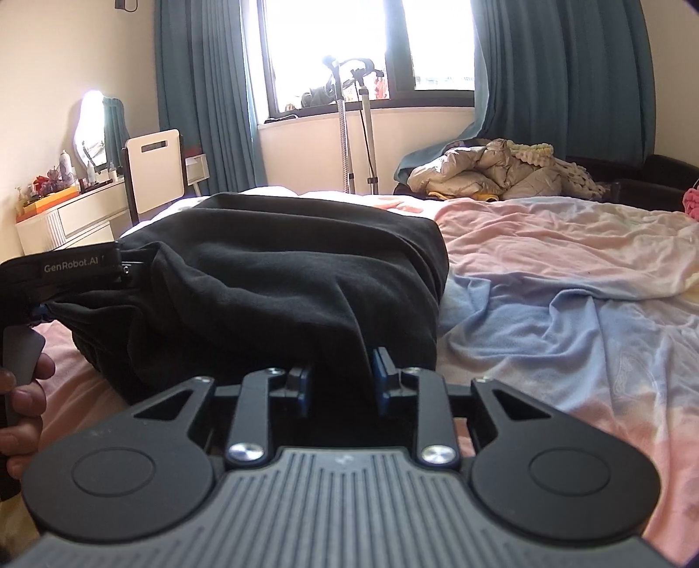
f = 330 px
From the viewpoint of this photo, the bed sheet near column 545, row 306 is 28.8 cm away.
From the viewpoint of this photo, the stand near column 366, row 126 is 128.4 cm away.
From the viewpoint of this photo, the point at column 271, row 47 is 164.3 cm away.
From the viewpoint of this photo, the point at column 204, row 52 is 148.0 cm away.
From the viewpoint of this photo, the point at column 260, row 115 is 174.4 cm away.
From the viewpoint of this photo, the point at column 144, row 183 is 119.7 cm away.
